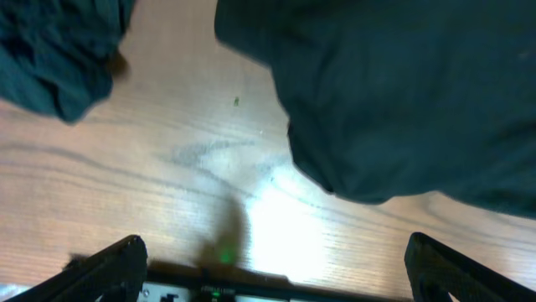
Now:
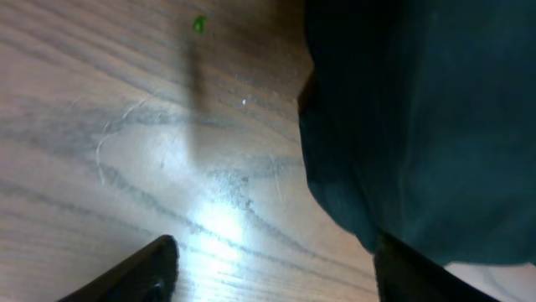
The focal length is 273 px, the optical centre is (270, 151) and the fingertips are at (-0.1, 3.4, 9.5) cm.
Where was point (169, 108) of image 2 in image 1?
[228, 140]
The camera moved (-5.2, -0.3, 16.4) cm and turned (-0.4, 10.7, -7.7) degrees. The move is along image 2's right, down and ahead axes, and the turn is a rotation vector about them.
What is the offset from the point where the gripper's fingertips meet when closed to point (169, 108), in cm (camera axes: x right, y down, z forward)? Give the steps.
Same point in image 1: (228, 140)
Lens distortion: small
Corrected for the turn = (228, 140) rotated by (0.4, -10.7, 7.7) degrees = (176, 128)
Shift in y = 128 - 108 = 20 px
Pixels from centre = 128 - 151 = -23 px
Depth = (focal length * move down - pixels from centre * move ahead) / shift = (273 * (-0.3) - (-23) * 16.4) / 20 = (-81.9 - (-377.2)) / 20 = 295.3 / 20 = 14.8 cm
Right of the camera = (x - centre x) * depth / focal length = (169 - 270) * 14.8 / 273 = -5.5 cm
Down from the camera = (y - centre y) * depth / focal length = (108 - 151) * 14.8 / 273 = -2.3 cm
From the fingertips = (right, down, depth) - fingertips = (-5.5, -2.3, 14.8) - (-0.1, 3.4, 9.5) = (-5.4, -5.7, 5.3) cm
Between the fingers? no
